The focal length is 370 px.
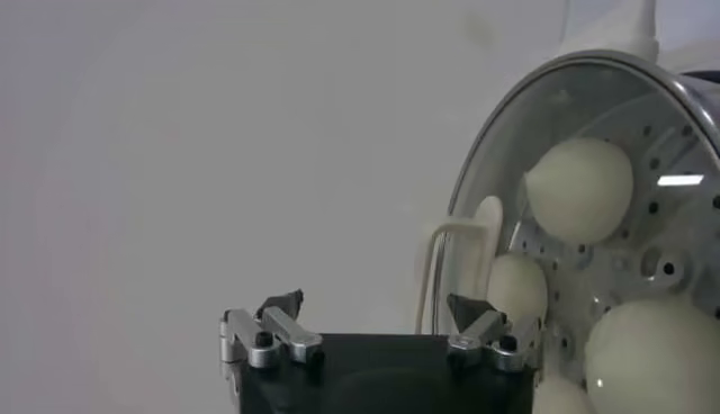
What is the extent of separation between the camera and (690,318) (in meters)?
0.195

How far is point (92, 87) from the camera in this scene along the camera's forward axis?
0.491 metres

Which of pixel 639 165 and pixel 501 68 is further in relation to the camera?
pixel 501 68

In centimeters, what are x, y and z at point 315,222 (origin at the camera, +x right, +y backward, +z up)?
(-6.8, -54.3, -2.0)

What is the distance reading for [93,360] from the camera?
51.8cm

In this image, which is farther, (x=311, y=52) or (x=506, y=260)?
(x=311, y=52)

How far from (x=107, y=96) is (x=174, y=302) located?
0.973ft

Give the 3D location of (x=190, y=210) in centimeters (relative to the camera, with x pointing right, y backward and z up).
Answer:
(-24.1, -51.9, -0.3)

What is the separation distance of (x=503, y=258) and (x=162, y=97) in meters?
0.478

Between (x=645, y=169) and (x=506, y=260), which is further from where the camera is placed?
(x=506, y=260)

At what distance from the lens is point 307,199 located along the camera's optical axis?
21.21 inches

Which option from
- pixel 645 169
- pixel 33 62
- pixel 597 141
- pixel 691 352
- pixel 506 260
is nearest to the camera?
pixel 691 352

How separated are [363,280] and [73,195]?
0.419m

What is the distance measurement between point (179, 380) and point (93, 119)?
385mm

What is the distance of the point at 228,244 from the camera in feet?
1.737

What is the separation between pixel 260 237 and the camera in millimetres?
534

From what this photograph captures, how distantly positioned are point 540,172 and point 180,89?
1.538ft

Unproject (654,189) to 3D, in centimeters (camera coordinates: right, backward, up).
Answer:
(18.4, -23.0, 1.2)

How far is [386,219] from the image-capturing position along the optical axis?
0.556 meters

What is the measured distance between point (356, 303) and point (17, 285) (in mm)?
465

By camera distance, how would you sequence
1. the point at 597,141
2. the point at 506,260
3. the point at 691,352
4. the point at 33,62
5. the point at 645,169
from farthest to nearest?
the point at 33,62 → the point at 506,260 → the point at 597,141 → the point at 645,169 → the point at 691,352

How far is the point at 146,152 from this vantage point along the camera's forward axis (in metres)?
0.506

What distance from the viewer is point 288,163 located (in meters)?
0.532
